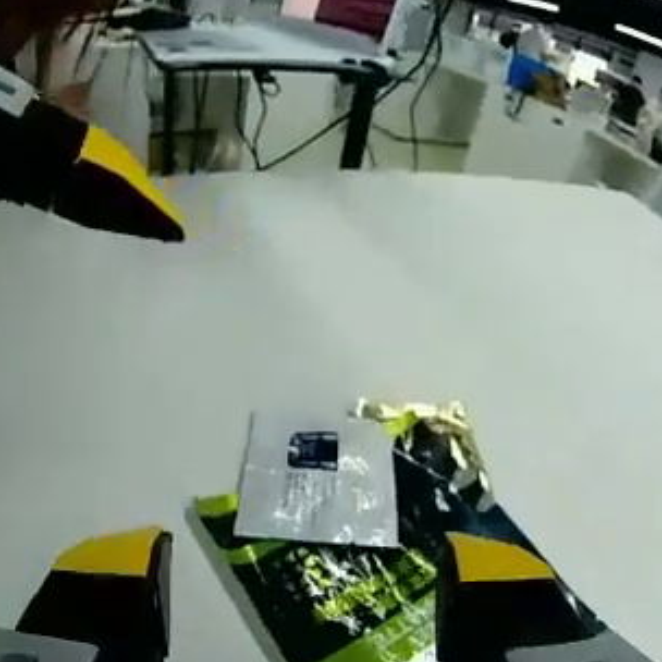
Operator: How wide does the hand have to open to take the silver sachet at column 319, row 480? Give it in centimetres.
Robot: Approximately 6.7 centimetres.
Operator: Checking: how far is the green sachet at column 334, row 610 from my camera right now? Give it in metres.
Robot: 0.143 metres, roughly.
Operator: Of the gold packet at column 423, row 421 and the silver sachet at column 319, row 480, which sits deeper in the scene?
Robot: The gold packet sits farther back.
